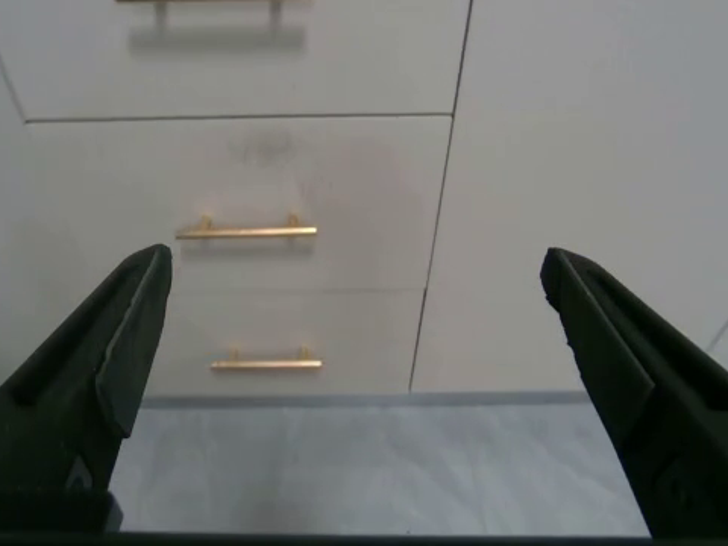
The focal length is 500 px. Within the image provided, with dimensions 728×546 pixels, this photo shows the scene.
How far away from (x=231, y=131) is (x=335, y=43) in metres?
0.125

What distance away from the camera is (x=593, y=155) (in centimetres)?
52.1

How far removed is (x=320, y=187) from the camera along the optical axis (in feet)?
1.677

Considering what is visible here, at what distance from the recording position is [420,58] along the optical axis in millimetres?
433

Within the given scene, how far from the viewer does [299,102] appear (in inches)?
17.64

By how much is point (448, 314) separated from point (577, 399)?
1.147 feet

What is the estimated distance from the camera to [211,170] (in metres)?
0.485

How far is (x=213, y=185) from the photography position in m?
0.496

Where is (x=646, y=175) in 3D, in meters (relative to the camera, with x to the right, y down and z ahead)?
(0.295, -0.103, 0.544)

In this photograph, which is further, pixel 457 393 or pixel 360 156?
pixel 457 393

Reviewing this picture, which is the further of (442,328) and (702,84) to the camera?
(442,328)

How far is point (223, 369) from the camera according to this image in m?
0.711

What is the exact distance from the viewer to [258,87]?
434mm

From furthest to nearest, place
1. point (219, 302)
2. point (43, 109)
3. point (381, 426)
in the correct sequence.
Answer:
1. point (381, 426)
2. point (219, 302)
3. point (43, 109)

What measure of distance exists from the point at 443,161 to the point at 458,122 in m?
0.043

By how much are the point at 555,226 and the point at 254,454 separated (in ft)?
1.852

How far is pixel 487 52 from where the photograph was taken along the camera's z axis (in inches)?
17.15

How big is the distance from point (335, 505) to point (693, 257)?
585 millimetres

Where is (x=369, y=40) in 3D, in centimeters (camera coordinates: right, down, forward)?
(0.3, -19.6, 41.8)

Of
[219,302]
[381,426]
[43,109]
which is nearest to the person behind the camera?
[43,109]

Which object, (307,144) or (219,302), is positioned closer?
(307,144)

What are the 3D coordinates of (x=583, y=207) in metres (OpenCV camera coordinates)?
(0.239, -0.073, 0.565)

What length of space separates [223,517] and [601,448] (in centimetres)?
59.9
